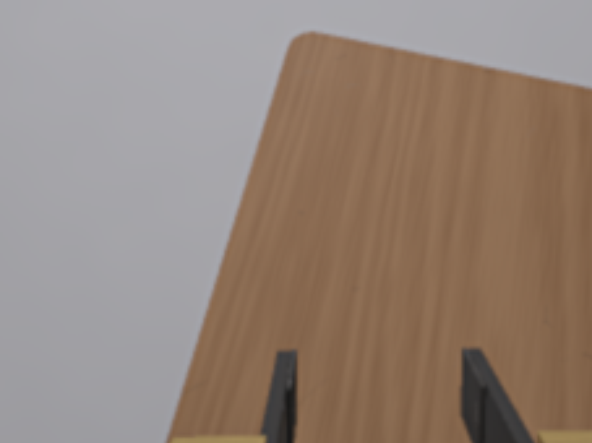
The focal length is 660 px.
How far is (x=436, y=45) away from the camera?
0.253 metres

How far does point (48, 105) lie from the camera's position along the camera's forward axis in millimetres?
248

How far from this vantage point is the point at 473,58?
250 mm

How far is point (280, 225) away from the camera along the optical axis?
0.228 meters

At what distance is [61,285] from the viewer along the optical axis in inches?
8.82

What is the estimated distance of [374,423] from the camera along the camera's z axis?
0.204m

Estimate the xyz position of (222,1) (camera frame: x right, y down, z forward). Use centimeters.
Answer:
(-2.9, -8.8, 26.3)

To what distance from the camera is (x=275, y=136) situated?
0.240 meters

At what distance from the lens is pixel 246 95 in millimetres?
247

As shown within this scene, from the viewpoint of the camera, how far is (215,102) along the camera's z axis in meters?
0.246
